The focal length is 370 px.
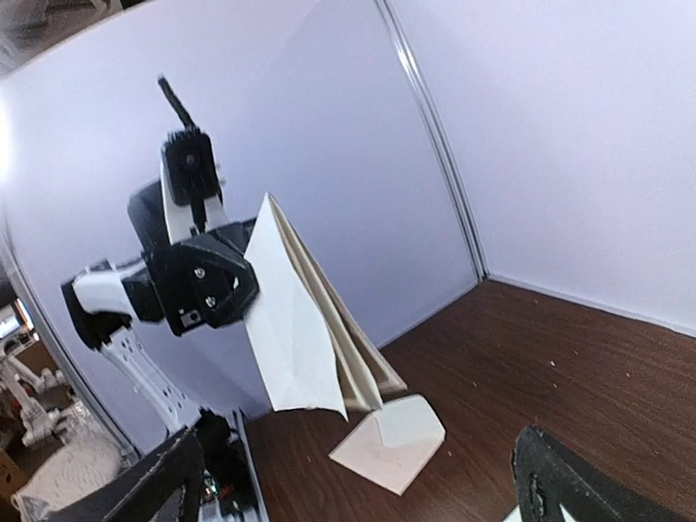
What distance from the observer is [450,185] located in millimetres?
910

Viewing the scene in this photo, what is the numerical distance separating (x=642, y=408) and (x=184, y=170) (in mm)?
610

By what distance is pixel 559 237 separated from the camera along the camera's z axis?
682 millimetres

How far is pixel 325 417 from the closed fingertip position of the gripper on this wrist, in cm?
63.1

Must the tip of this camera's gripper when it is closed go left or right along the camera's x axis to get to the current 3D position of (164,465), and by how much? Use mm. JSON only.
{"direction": "left", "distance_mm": 47}

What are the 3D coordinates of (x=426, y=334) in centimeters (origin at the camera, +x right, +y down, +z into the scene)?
(16.5, 17.0, 80.6)

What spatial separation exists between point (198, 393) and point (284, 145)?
0.574 metres

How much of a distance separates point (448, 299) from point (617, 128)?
1.902 feet

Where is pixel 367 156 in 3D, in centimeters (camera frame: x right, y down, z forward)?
(3.2, -23.3, 81.9)

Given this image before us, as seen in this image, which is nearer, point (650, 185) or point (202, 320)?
point (202, 320)

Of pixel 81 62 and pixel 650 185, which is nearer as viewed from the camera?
pixel 650 185

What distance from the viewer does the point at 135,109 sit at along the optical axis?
607 mm

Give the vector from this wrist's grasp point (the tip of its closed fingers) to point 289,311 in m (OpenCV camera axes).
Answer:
(-0.030, -0.031, 0.073)

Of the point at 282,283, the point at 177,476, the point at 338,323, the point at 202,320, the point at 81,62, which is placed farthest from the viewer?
the point at 81,62

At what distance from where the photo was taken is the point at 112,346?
487 millimetres

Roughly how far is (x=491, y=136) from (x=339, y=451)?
69.6 centimetres

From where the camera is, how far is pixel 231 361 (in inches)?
29.94

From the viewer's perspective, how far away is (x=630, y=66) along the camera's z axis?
38.8cm

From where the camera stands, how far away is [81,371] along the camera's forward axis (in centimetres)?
62.7

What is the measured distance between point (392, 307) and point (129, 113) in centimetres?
73.5

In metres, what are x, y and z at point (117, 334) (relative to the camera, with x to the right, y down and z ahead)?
(-0.378, 0.122, 0.503)

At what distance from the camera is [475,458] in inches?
17.79

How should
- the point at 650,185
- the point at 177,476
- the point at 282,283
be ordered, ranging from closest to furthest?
the point at 177,476 → the point at 282,283 → the point at 650,185

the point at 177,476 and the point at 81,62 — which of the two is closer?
the point at 177,476

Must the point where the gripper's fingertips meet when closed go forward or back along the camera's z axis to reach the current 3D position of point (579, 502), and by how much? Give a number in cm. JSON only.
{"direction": "back", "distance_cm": 3.5}

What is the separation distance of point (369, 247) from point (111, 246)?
1.850 feet

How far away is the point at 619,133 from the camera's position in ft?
1.517
